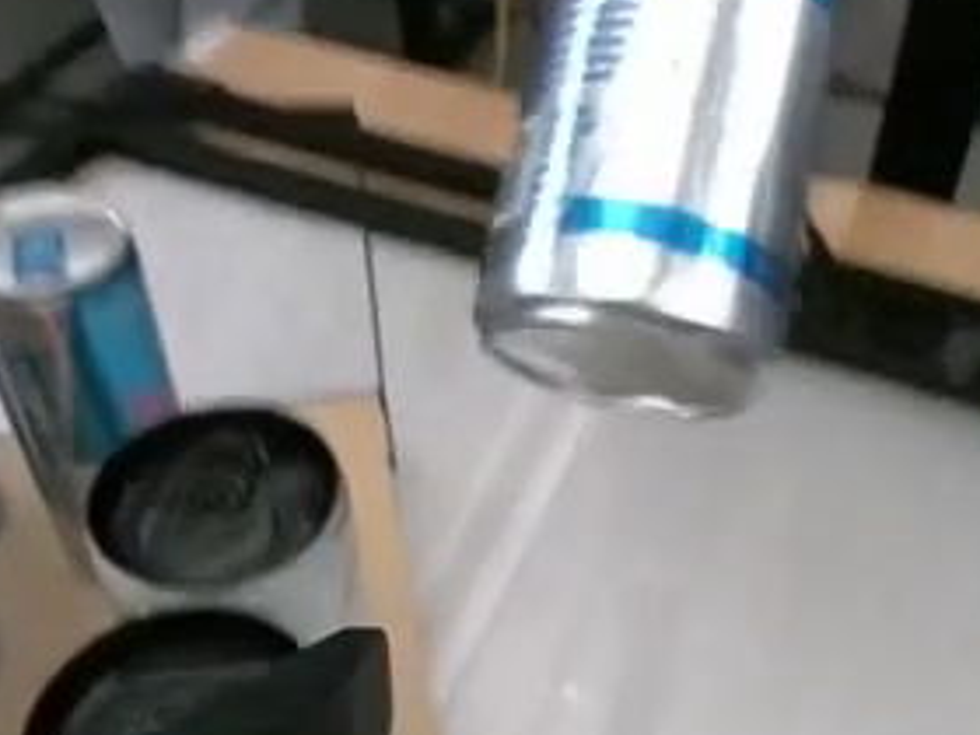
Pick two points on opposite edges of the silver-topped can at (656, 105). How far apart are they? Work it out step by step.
Real span ≈ 4.3 cm
Endpoints: (539, 81), (813, 139)
Span in the image = sqrt((813 - 539)^2 + (139 - 81)^2) = 280 px
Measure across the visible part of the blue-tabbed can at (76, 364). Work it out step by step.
Real span ≈ 4.9 cm
Endpoints: (0, 397), (154, 331)
Span in the image = sqrt((154 - 0)^2 + (397 - 331)^2) = 168 px
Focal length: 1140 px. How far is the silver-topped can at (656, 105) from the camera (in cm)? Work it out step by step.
Distance = focal length * real span / span in the image = 1140 * 4.3 / 280 = 17.5 cm
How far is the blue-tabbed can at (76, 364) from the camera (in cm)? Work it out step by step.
Distance = focal length * real span / span in the image = 1140 * 4.9 / 168 = 33.2 cm
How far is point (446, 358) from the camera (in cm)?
57.4
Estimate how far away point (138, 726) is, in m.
0.210
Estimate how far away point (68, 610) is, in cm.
40.4
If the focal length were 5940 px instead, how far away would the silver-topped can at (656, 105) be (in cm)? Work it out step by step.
Distance = focal length * real span / span in the image = 5940 * 4.3 / 280 = 91.2 cm
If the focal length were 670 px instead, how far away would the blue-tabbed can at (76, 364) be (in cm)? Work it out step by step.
Distance = focal length * real span / span in the image = 670 * 4.9 / 168 = 19.5 cm
